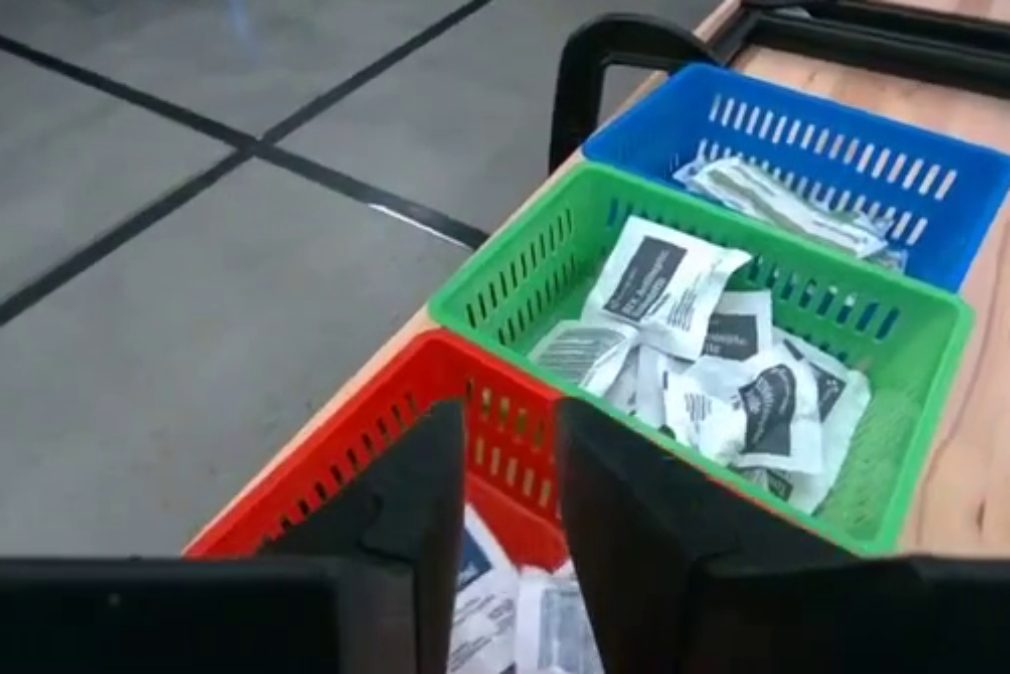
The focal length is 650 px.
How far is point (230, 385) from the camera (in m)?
1.400
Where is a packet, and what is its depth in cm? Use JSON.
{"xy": [664, 272], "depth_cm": 26.4}
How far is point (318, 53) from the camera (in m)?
2.516
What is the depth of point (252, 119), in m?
2.191
